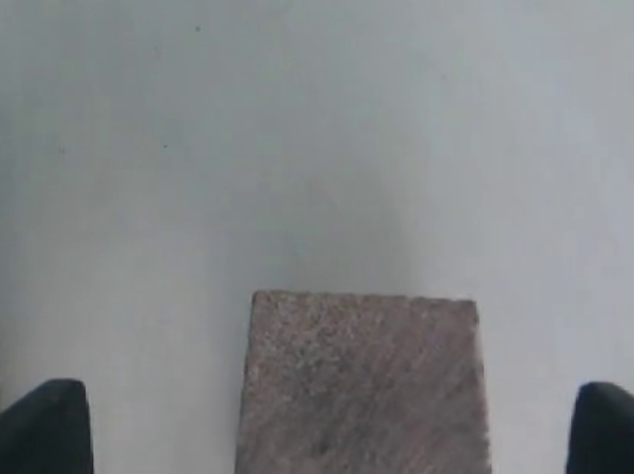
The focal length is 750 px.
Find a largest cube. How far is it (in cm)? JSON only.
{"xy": [363, 457], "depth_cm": 14.1}
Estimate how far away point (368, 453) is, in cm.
14.2
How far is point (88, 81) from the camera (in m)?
0.27
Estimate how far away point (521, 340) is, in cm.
21.4
